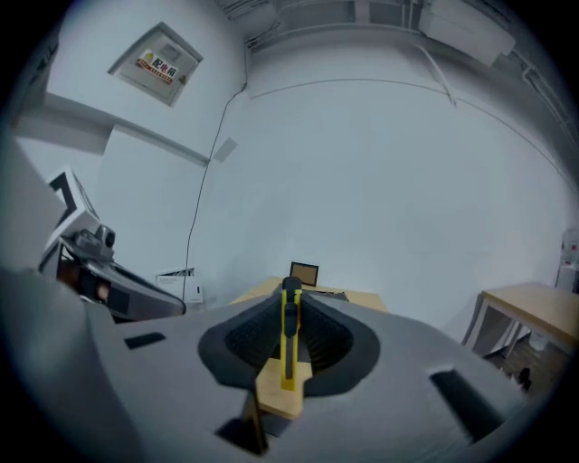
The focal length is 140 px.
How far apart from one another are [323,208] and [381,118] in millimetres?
669

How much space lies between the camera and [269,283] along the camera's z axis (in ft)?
2.231

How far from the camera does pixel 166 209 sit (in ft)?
2.180

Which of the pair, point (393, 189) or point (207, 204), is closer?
point (393, 189)

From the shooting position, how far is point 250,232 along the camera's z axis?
84.8 centimetres

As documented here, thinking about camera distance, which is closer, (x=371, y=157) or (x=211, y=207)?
(x=371, y=157)

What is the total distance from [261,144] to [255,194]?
1.213 feet

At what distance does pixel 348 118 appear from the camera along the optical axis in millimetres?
654

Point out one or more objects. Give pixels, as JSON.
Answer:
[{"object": "utility knife", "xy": [289, 336]}]

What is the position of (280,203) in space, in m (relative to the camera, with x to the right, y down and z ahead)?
(-0.063, -0.149, 0.788)

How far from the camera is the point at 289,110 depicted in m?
0.781

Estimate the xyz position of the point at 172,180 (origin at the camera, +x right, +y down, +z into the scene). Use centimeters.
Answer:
(-74.7, -30.3, 67.6)

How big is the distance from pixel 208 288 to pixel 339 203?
1.122 m

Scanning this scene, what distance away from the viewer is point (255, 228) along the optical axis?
0.836 metres

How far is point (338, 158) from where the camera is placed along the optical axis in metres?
0.680

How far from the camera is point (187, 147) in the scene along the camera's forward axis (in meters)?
0.676

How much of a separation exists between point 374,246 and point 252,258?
69.7 centimetres
